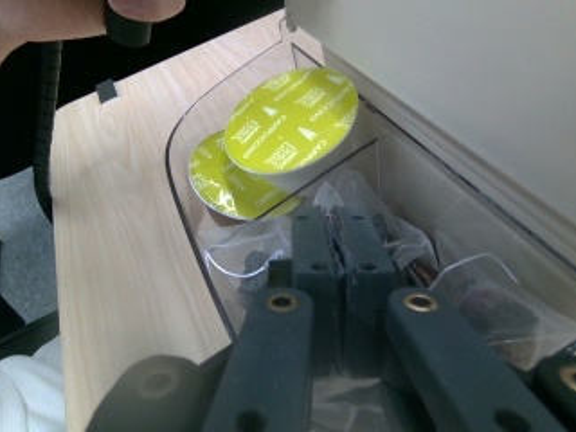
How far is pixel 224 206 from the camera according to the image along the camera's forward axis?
6.25 inches

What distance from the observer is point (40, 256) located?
4.131 ft

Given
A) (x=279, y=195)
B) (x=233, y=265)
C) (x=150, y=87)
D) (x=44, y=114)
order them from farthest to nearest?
(x=150, y=87), (x=44, y=114), (x=279, y=195), (x=233, y=265)

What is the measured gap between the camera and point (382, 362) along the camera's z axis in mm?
80

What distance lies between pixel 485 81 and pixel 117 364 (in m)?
0.230

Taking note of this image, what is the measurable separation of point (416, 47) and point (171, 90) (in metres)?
0.359

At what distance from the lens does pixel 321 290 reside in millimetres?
80

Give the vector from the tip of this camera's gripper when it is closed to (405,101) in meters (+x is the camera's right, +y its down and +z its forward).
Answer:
(0.025, -0.041, 0.005)

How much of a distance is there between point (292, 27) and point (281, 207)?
84 mm

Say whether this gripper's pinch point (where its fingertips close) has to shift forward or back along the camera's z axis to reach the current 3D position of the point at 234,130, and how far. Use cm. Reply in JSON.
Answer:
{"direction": "forward", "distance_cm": 4.2}

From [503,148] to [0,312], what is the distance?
54.3 centimetres

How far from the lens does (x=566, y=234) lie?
8.4 cm

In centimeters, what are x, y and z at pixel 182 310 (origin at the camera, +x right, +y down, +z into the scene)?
(-6.4, 5.8, 23.9)

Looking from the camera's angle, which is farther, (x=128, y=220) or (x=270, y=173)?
(x=128, y=220)

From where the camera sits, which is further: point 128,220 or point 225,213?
point 128,220

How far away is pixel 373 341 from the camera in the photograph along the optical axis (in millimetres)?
81

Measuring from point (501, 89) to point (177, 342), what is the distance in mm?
206

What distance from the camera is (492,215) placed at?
0.346ft

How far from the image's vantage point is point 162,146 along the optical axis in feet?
1.161

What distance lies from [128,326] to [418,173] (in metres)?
0.197

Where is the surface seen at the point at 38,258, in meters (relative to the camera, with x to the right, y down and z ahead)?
(-0.799, 0.136, 1.257)

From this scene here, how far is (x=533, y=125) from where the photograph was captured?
8.1 centimetres

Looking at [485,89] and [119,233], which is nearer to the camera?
[485,89]

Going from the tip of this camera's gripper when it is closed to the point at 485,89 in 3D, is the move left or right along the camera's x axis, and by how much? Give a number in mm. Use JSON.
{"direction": "right", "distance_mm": 35}

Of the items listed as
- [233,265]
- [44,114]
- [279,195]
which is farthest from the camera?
[44,114]

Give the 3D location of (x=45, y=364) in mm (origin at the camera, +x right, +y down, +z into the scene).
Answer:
(-199, 122, 323)

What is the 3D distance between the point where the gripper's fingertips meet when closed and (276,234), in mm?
17
